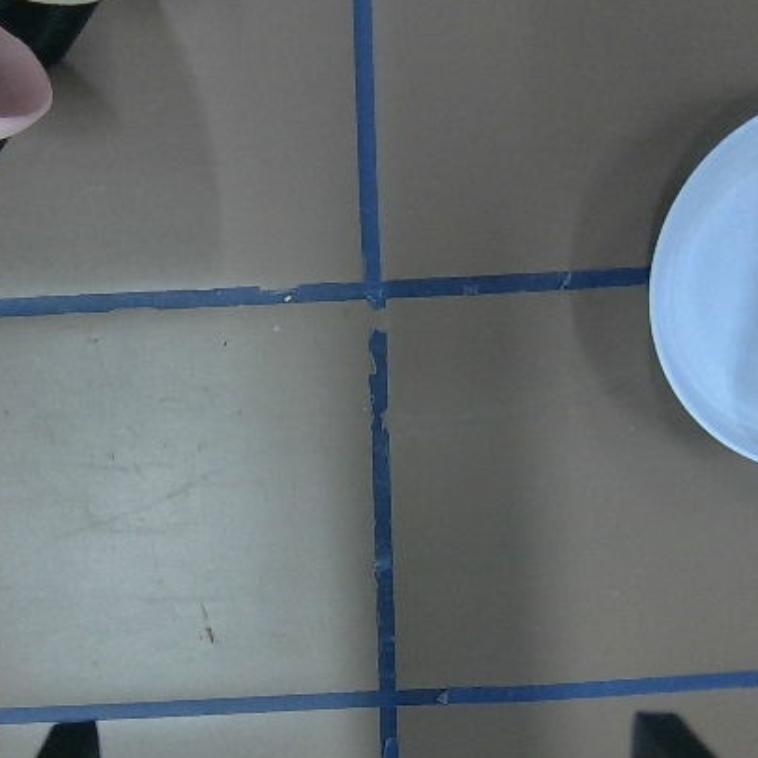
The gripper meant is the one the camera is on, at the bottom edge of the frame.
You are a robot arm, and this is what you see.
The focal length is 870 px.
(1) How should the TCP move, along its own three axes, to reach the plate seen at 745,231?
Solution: 9.2 inches right, 5.0 inches up and 13.1 inches forward
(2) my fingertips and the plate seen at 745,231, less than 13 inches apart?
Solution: no
